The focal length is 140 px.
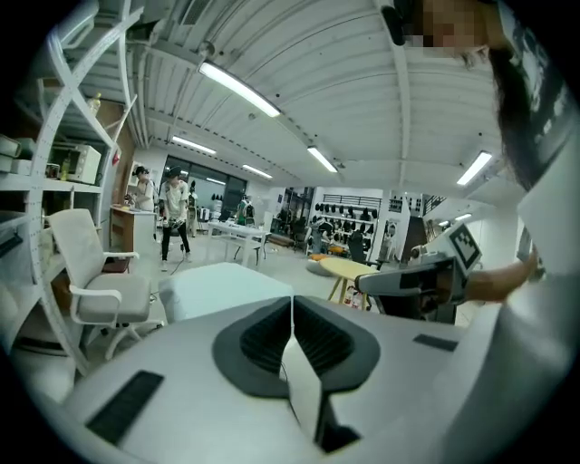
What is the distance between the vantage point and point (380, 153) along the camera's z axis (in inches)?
96.48

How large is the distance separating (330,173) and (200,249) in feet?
14.52

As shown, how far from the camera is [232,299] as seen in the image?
1.668ft

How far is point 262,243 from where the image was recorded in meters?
2.21

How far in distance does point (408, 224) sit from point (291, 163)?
5.26 meters

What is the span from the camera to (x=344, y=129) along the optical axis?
2.07m

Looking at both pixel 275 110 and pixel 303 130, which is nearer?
pixel 275 110

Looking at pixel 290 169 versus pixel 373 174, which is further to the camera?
pixel 290 169

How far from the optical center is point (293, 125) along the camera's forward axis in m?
2.23

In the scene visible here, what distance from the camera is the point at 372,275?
15.4 cm

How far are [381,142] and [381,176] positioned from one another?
164.2 centimetres

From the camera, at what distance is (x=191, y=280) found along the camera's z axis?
545 millimetres

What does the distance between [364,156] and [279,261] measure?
3.30 m

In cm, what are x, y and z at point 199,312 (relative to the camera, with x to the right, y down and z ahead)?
(-30.8, 27.9, 37.9)

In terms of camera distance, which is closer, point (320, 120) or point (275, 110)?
point (275, 110)

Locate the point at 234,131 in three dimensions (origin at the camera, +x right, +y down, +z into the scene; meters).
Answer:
(-1.328, -2.403, 2.733)

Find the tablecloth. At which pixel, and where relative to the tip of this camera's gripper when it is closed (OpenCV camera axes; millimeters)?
(222, 285), offset (-328, 210, 480)

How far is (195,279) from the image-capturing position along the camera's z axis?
567 millimetres
